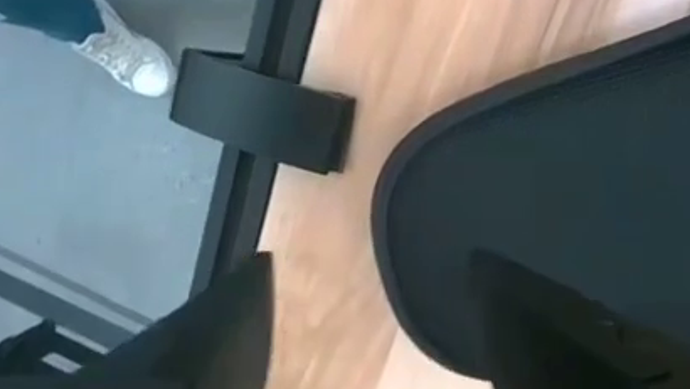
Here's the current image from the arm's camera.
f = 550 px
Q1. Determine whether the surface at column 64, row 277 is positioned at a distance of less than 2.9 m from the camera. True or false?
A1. True

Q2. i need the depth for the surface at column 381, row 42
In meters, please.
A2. 0.166 m

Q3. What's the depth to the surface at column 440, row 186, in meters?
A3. 0.139 m

